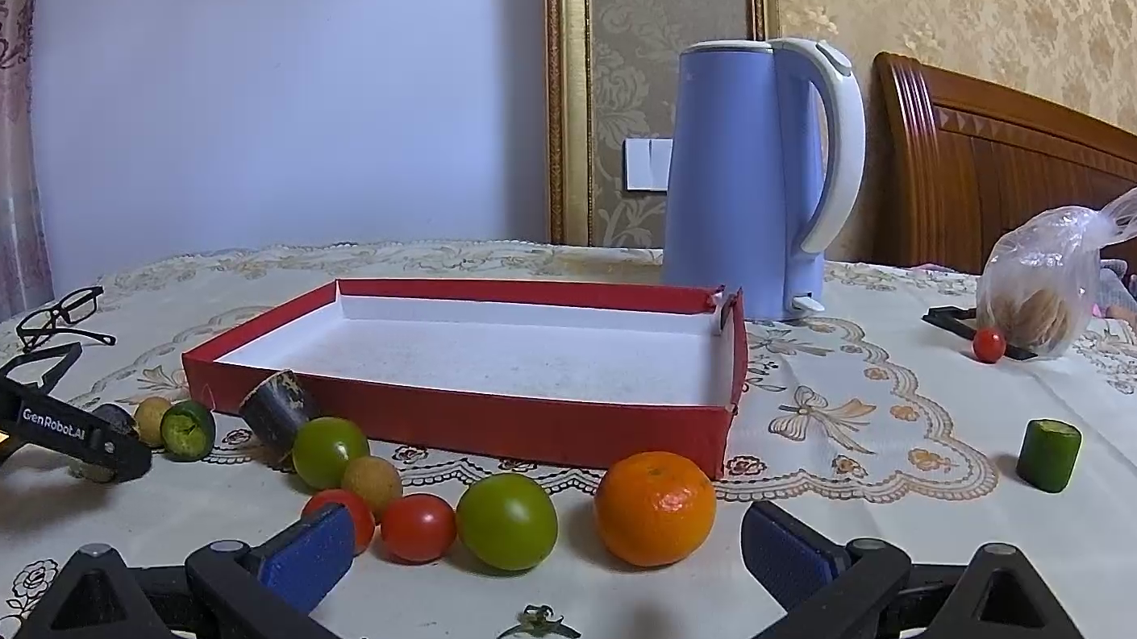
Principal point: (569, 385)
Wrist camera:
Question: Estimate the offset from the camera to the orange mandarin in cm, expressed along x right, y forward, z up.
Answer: (3.5, 19.4, -4.8)

